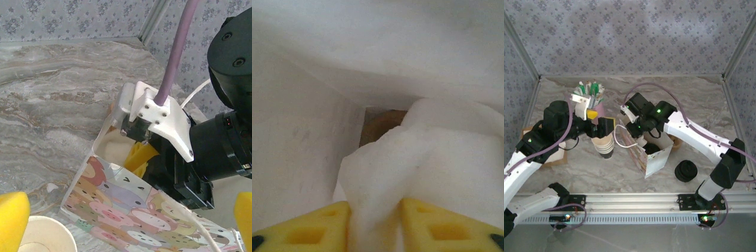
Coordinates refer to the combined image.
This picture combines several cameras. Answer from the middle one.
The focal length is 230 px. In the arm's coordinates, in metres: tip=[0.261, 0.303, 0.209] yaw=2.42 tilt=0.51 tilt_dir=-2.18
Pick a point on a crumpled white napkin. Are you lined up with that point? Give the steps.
Crumpled white napkin: at (451, 182)
Spot straight below the gripper: (376, 210)
Error right in the image: about 0.028 m
Error up in the image: about 0.012 m
Image right, in the arm's axes = (cos(yaw), sin(yaw)) = (cos(2.42), sin(2.42)) = (-0.751, 0.661)
Image up, in the arm's axes = (-sin(yaw), cos(yaw)) = (-0.661, -0.751)
Move = error right * image right + error up * image up = 0.028 * (-0.751, 0.661) + 0.012 * (-0.661, -0.751) = (-0.029, 0.009) m
Goal = tip + move = (0.261, 0.303) + (-0.029, 0.009) = (0.232, 0.312) m
Distance to move = sqrt((-0.029)^2 + 0.009^2) = 0.030 m
Lined up (within 0.02 m)? 0.030 >= 0.02, so no
